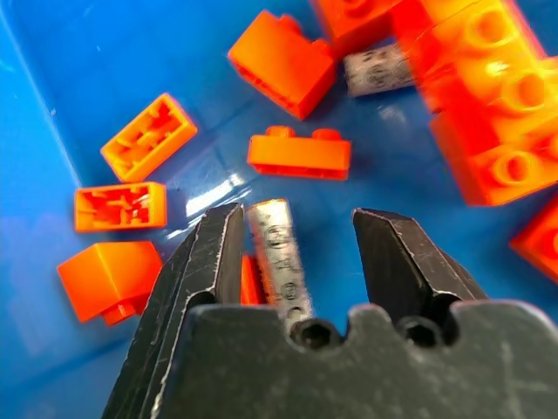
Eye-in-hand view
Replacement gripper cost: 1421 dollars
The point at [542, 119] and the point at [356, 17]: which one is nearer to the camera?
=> point at [542, 119]
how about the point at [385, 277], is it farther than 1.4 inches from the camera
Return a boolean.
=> True
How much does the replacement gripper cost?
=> 1421 dollars
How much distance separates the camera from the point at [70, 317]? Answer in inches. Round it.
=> 4
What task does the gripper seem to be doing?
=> Picking small objects from a blue bin
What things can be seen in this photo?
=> Orange toy bricks, two speckled grey pieces, a blue bin, black gripper jaws
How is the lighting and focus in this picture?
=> The light is bright with some glare on the blue surface, and parts of the image look soft or blurry.
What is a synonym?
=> A synonym is a word that means the same or nearly the same as another word.
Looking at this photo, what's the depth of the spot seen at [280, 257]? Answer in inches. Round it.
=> 4
